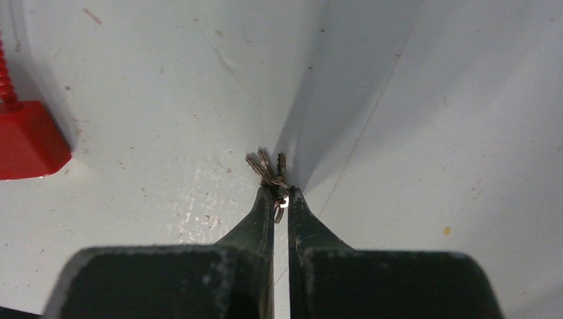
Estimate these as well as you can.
Question: Need depth of the spot at pixel x=46, y=121 from the camera.
Answer: 5.0 inches

Question: Does the spot at pixel x=48, y=290 appear closer to the camera than the spot at pixel x=166, y=32 in this picture? Yes or no?
Answer: No

Question: Seen from the camera, which is farther off, the spot at pixel x=216, y=214 or the spot at pixel x=44, y=45?
Answer: The spot at pixel x=216, y=214

